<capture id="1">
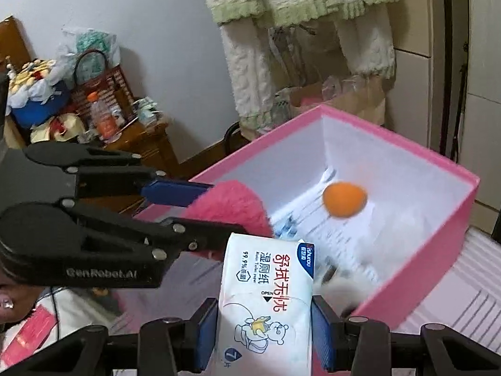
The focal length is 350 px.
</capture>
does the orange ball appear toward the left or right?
right
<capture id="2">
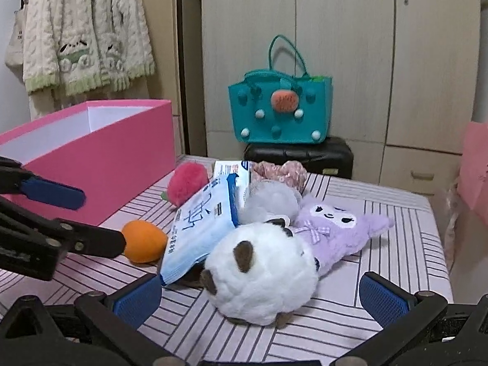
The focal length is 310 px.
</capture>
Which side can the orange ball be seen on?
left
